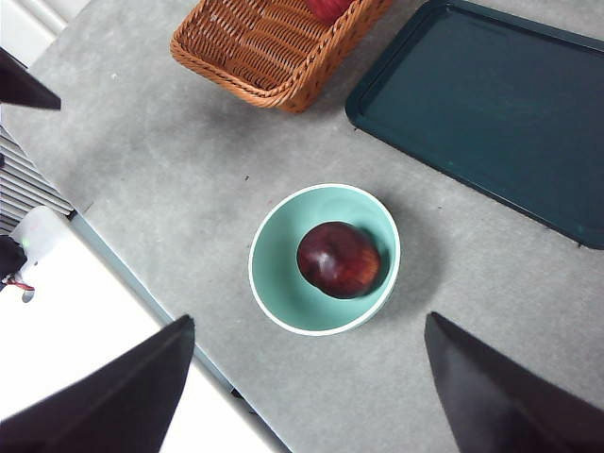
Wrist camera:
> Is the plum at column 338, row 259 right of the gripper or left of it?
Measured against the claw, the plum at column 338, row 259 lies right.
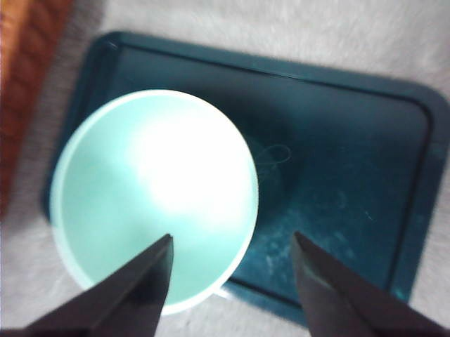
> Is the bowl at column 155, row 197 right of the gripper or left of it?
Measured against the claw, the bowl at column 155, row 197 lies left.
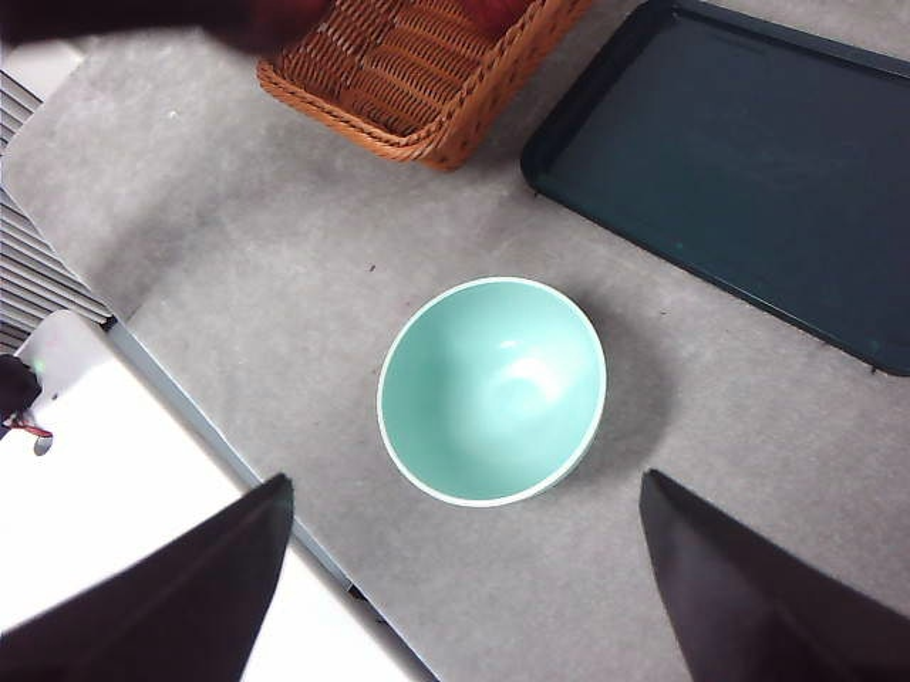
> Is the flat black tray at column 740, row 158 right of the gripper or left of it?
Measured against the claw, the flat black tray at column 740, row 158 lies right.
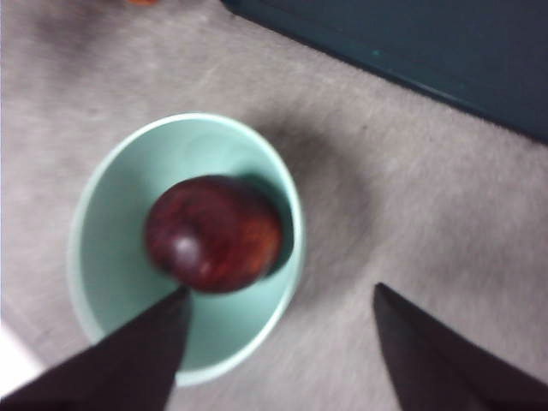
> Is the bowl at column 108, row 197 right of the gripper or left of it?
Measured against the claw, the bowl at column 108, row 197 lies left.
